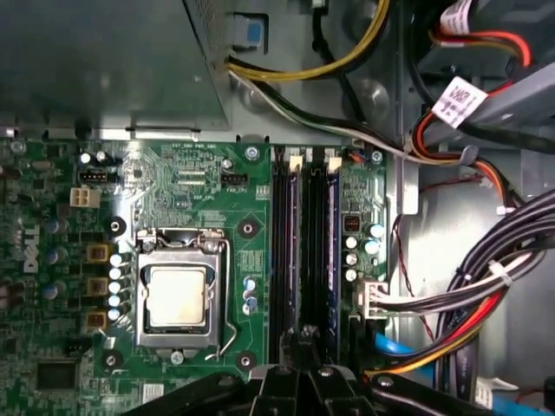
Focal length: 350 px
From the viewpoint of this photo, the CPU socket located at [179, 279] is 0.188 m away.
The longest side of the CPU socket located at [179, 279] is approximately 0.065 m.
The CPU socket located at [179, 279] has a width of 0.046 m.
